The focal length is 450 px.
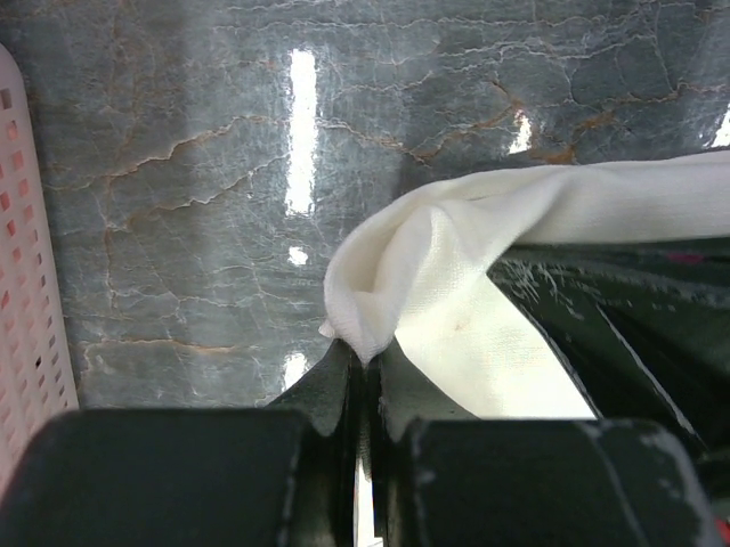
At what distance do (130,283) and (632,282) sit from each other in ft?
0.664

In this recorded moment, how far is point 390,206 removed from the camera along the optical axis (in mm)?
148

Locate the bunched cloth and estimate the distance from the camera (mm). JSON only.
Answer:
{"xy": [399, 274], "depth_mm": 145}

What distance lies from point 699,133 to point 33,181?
9.72 inches

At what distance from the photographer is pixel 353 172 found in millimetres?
173

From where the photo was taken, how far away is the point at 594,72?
149mm

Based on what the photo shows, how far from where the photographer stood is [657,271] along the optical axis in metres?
0.112

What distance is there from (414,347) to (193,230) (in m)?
0.106

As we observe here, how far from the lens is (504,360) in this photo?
0.616 ft

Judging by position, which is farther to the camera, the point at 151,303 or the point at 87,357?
the point at 87,357

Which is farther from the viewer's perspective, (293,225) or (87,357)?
(87,357)

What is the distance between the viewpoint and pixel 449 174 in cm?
17.0

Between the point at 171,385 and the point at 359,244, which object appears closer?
the point at 359,244

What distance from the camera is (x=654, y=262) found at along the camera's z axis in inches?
4.58

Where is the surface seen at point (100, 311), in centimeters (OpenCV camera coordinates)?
(-13.3, 1.8, 21.7)

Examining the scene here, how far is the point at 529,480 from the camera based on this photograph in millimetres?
32

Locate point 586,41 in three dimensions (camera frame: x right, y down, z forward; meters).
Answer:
(0.070, -0.077, 0.145)

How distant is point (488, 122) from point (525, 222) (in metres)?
0.039
